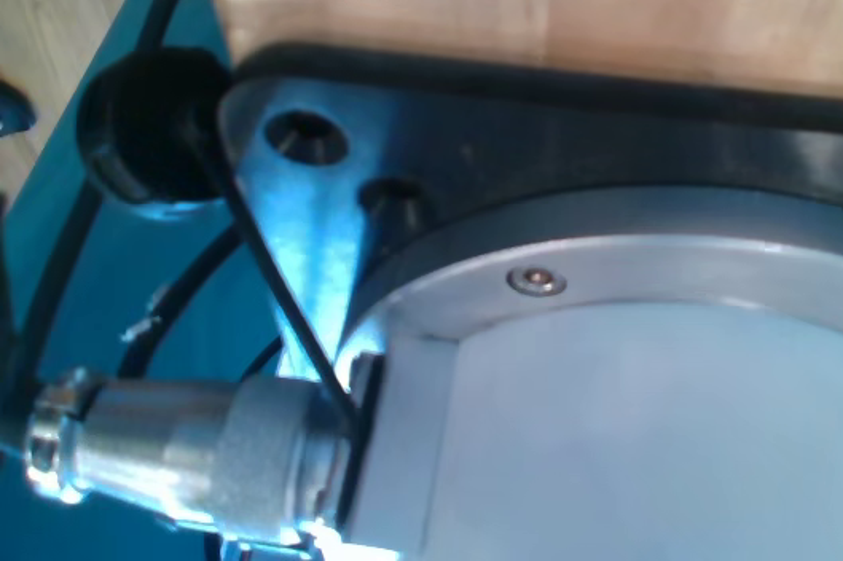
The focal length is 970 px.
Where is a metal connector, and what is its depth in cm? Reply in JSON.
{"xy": [190, 451], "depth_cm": 14.7}
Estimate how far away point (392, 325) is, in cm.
15.2
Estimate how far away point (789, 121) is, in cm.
12.9
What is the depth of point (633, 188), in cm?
12.8
